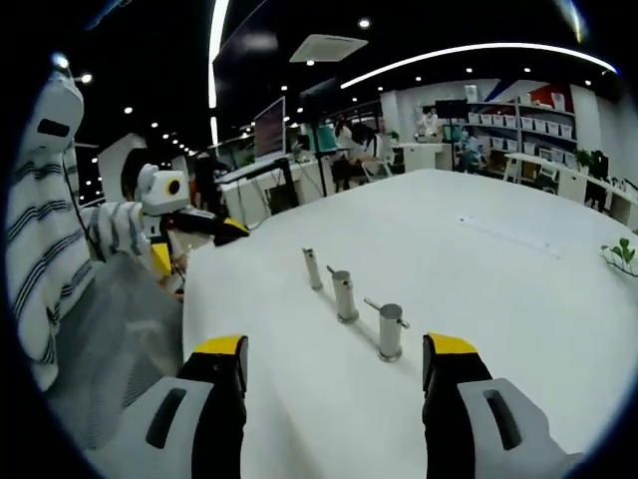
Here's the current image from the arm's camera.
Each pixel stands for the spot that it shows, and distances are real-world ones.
Please estimate how far point column 218, row 85 lies from point column 291, row 111. 2.14 m
How far off is point column 218, row 85 from whoever took this picture? 2.85 m
Calculate the distance from point column 427, row 103 to point column 363, row 291. 6.00 m
what depth is point column 363, row 291 at 0.29 m
What is the depth value of point column 500, row 300? 0.20 m
Does point column 414, row 367 lie beyond 0.23 m of the camera? True or false? false
Checking: how far is point column 427, row 103 from my camera right now? 4.21 m
